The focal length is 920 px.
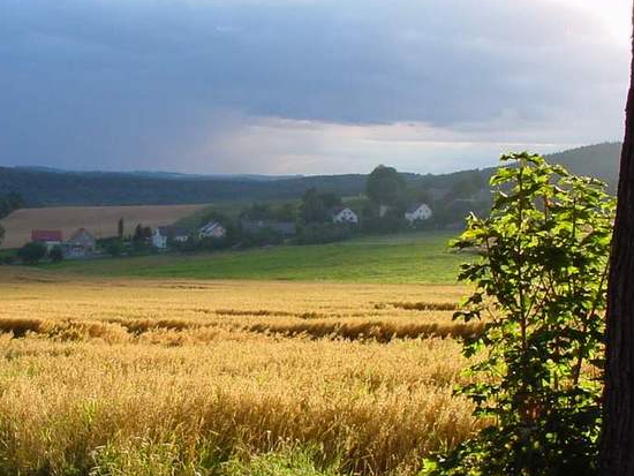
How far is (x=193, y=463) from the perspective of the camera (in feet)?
27.1

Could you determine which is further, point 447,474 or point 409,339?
point 409,339

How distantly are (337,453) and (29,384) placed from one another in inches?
187

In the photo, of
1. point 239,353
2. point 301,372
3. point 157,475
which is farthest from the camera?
point 239,353

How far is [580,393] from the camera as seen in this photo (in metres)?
4.83

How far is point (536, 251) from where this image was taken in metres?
5.01

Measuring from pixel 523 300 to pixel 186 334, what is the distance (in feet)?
78.2

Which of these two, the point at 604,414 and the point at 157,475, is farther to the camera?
the point at 157,475

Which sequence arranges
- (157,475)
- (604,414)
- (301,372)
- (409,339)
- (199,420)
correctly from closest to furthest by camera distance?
(604,414)
(157,475)
(199,420)
(301,372)
(409,339)

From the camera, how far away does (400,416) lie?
31.6 feet

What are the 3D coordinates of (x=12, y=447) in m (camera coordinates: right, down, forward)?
(-2.95, 2.03, 8.64)

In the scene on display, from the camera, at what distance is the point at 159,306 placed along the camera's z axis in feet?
151

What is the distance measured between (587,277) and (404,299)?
42.0 meters

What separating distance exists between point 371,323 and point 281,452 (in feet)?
80.2

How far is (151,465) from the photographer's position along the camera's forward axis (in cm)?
801

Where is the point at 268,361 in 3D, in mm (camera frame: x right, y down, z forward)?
(-939, 2339, 17427)

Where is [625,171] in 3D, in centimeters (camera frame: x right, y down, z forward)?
(138, -30, 433)

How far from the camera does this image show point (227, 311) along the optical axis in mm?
41871

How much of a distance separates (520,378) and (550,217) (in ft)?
2.90

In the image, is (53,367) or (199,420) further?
(53,367)

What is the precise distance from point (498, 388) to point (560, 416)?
40 cm

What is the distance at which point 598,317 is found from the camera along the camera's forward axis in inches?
196

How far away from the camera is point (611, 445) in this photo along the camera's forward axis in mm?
4277
